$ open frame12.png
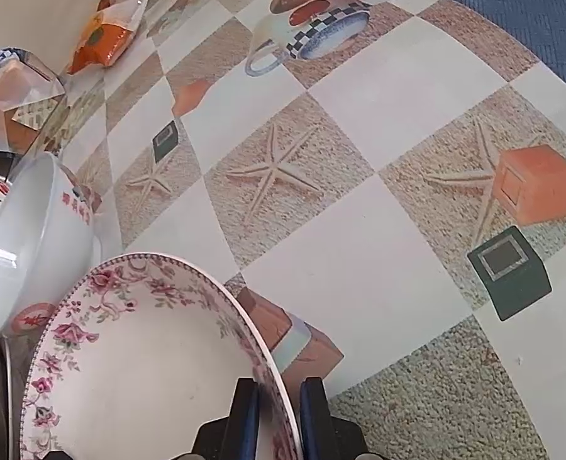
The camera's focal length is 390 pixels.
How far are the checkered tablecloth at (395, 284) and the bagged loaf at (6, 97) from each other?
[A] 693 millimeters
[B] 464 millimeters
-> [B] 464 millimeters
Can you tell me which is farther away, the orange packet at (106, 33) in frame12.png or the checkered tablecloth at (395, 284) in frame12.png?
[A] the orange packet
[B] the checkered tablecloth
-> [A] the orange packet
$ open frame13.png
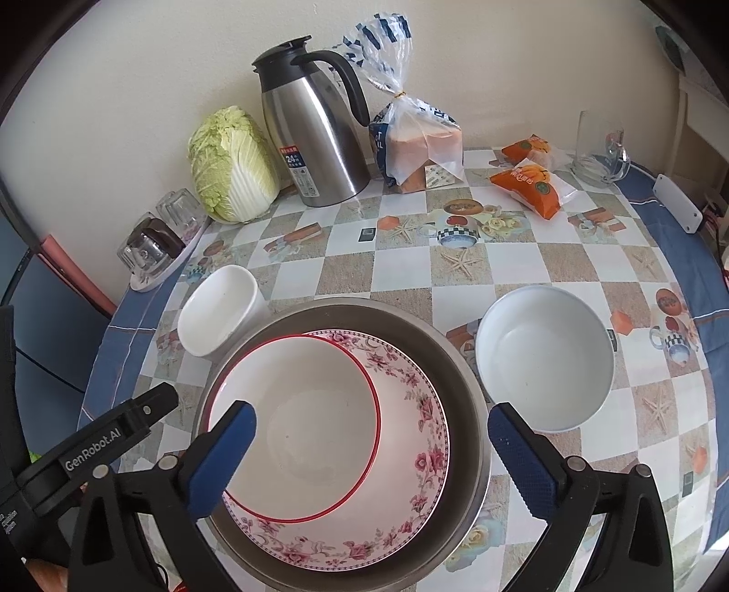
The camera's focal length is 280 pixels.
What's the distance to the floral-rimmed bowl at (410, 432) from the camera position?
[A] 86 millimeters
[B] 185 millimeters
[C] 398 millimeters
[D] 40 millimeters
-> [B] 185 millimeters
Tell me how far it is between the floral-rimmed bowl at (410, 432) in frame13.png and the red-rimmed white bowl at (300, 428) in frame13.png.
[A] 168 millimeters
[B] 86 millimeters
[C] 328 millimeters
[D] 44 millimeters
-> [B] 86 millimeters
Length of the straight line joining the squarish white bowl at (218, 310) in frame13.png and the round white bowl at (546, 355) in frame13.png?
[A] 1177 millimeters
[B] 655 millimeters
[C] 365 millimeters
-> [C] 365 millimeters
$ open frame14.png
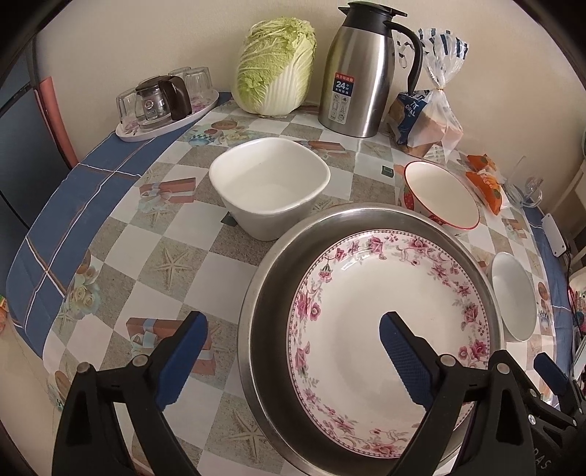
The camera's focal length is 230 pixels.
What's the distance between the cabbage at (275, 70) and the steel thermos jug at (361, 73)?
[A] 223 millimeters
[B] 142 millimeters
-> [B] 142 millimeters
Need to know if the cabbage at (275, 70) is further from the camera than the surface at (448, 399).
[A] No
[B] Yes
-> [B] Yes
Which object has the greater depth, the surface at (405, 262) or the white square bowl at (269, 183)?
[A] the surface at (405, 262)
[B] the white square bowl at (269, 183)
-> [B] the white square bowl at (269, 183)
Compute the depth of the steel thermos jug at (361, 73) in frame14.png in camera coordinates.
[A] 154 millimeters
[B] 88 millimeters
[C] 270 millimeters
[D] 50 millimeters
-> [C] 270 millimeters
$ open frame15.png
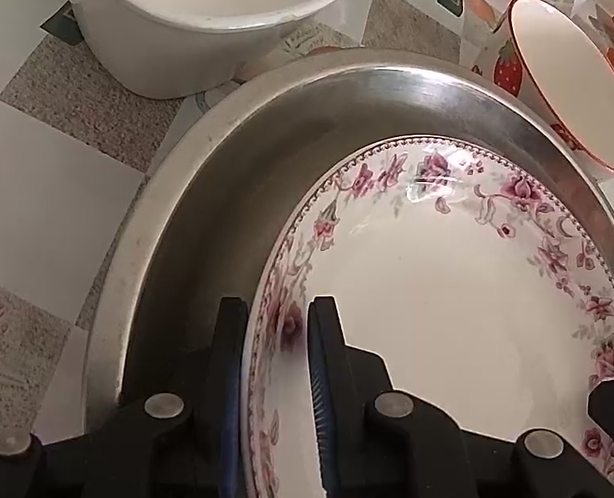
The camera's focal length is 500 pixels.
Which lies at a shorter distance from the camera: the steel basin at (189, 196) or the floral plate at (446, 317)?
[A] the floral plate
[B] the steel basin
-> [B] the steel basin
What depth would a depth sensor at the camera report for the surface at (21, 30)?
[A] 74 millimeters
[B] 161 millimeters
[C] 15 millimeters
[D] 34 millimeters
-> [B] 161 millimeters
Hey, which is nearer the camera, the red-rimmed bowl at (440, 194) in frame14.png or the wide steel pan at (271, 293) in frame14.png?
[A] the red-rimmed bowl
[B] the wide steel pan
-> [B] the wide steel pan
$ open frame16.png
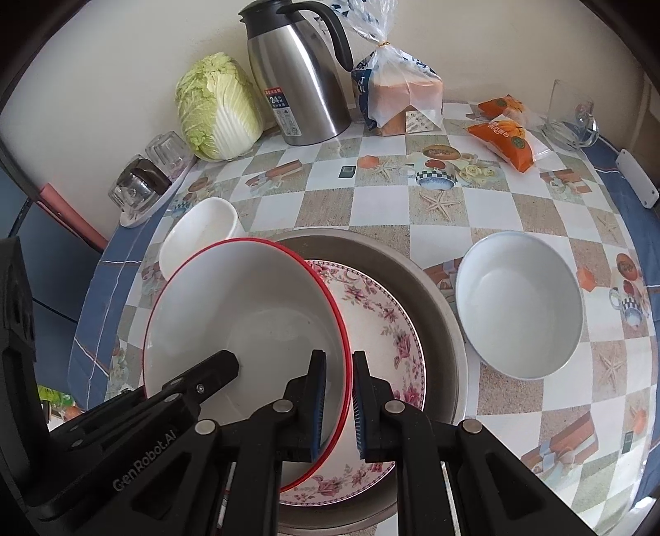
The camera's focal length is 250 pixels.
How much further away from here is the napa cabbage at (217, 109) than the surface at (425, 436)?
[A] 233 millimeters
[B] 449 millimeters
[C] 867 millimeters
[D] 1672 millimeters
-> [A] 233 millimeters
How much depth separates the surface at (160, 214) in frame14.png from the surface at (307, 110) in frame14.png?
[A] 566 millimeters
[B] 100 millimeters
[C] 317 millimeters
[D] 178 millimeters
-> [D] 178 millimeters
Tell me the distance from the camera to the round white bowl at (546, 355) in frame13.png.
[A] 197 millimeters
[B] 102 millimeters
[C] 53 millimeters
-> [A] 197 millimeters
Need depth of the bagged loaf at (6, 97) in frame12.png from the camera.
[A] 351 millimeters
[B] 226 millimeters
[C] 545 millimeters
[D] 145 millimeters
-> [A] 351 millimeters
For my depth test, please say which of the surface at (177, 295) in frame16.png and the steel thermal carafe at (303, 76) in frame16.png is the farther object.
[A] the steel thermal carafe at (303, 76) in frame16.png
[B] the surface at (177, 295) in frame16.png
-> [A] the steel thermal carafe at (303, 76) in frame16.png
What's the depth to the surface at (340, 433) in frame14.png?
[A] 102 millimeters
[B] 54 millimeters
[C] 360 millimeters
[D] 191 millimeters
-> [A] 102 millimeters
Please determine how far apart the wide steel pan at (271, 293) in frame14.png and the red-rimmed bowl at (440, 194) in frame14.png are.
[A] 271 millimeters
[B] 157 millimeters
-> [A] 271 millimeters
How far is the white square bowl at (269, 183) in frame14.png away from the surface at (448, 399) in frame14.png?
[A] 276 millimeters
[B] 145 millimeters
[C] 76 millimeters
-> [A] 276 millimeters
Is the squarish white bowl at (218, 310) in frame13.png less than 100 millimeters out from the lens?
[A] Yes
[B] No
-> [B] No
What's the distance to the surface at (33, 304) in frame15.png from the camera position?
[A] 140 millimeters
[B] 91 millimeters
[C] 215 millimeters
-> [A] 140 millimeters
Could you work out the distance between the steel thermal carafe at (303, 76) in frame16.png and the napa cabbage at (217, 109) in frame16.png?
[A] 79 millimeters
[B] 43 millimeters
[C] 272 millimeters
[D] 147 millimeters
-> [D] 147 millimeters
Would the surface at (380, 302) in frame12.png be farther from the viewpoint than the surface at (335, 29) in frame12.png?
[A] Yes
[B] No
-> [B] No
